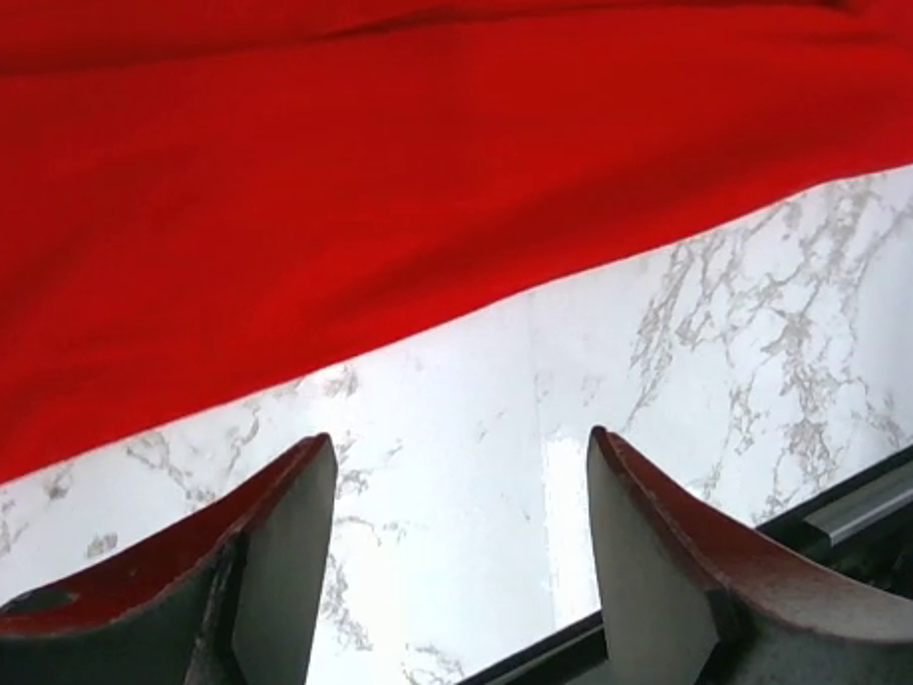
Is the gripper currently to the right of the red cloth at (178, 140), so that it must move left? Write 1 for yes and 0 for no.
1
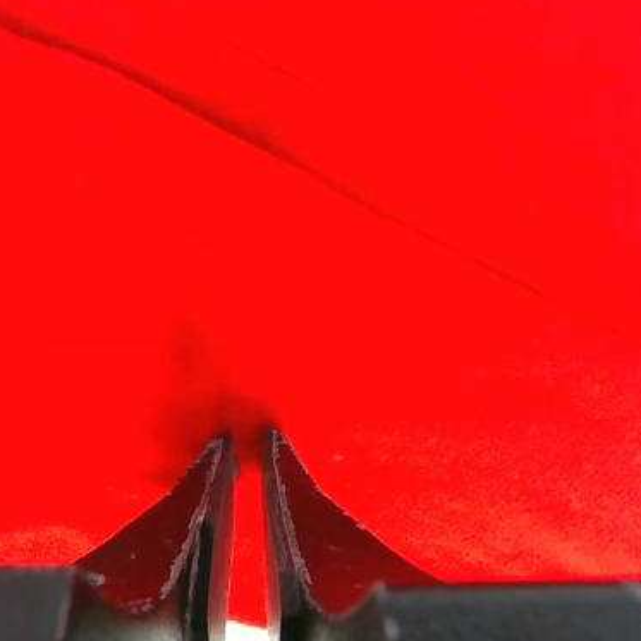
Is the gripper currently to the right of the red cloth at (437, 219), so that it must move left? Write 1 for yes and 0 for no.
0
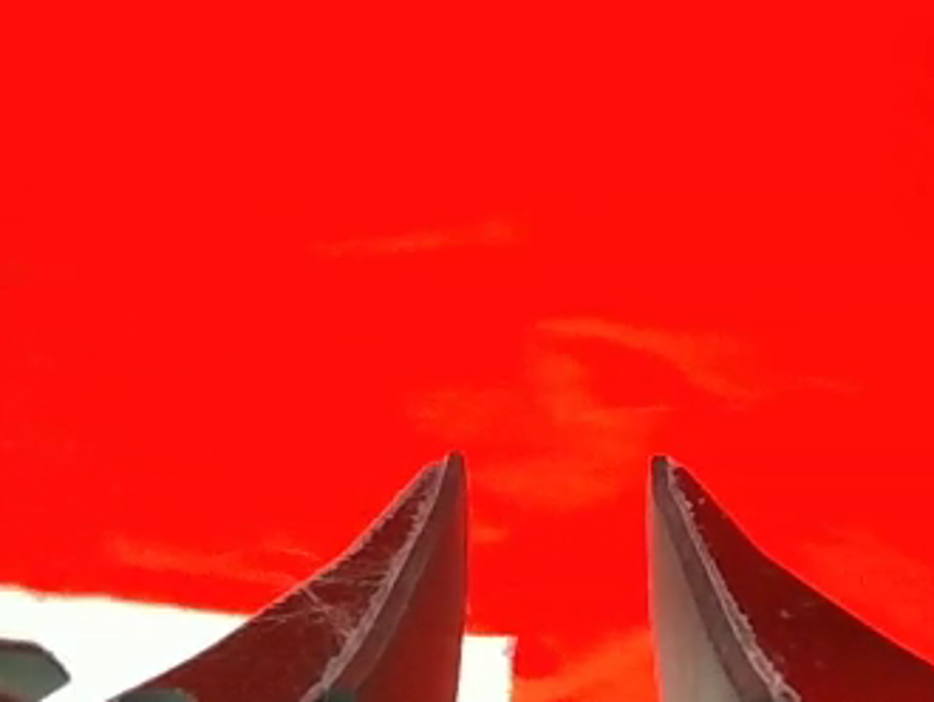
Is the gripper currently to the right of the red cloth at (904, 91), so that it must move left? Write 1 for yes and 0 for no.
0
